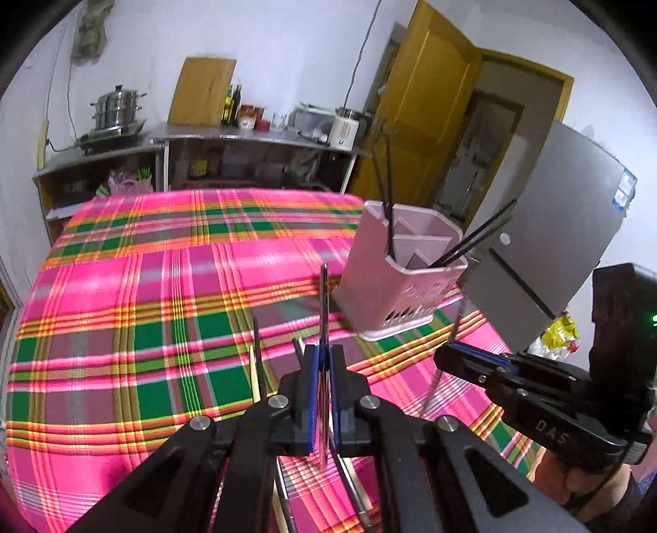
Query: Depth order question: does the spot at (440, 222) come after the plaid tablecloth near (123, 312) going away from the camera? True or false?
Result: true
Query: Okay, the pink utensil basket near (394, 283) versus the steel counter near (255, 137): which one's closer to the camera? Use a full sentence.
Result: When the pink utensil basket near (394, 283) and the steel counter near (255, 137) are compared by distance to the camera, the closer is the pink utensil basket.
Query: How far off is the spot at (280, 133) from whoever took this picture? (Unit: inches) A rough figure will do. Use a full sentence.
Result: Relative to the camera, the spot at (280, 133) sits at a depth of 49 inches.
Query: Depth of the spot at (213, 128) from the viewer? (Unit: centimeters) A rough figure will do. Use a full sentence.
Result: The spot at (213, 128) has a depth from the camera of 104 centimeters.
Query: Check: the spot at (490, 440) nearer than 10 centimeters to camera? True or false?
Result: false
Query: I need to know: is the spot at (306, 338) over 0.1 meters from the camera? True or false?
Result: true
